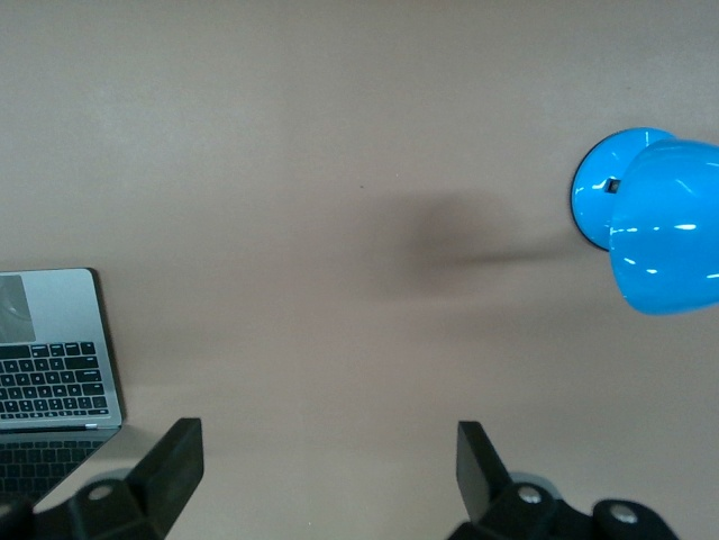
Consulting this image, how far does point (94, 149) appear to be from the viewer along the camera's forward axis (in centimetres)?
48.8

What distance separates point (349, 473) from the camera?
0.582 meters

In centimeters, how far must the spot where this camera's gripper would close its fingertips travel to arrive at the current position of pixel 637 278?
23.1

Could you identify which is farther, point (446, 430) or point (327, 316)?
point (446, 430)

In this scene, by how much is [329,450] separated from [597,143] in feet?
1.635

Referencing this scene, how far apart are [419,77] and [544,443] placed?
1.595 ft

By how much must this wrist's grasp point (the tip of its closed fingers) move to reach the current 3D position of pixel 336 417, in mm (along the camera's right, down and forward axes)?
(-23, 130, 400)

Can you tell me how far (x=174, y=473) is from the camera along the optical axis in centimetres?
12.7

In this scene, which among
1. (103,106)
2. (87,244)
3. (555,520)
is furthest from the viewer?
(87,244)

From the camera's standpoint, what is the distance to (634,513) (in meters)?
0.093

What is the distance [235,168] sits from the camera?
0.493 m

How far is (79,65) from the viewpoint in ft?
1.536

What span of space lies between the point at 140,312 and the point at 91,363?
9.3 cm

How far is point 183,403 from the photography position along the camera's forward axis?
558 millimetres

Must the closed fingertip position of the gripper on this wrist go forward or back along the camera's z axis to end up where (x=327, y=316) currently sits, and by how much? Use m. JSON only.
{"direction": "forward", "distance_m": 0.369}

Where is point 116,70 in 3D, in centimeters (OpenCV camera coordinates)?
(-26.8, -22.0, 47.0)

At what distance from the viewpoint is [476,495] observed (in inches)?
4.85

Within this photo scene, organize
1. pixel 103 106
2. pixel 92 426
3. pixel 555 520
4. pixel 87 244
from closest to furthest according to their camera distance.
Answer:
pixel 555 520 → pixel 103 106 → pixel 87 244 → pixel 92 426

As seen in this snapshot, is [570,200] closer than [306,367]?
Yes

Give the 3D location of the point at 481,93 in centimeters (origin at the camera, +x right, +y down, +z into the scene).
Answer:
(13.1, -19.5, 47.6)

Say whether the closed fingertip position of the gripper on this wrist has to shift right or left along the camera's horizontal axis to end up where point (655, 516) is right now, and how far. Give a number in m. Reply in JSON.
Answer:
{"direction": "right", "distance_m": 0.076}

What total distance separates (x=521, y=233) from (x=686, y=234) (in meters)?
0.254

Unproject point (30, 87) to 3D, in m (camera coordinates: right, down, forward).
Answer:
(-0.364, -0.202, 0.473)

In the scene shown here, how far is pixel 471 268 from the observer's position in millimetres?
520

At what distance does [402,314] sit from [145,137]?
0.359 meters

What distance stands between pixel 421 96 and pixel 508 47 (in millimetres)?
105
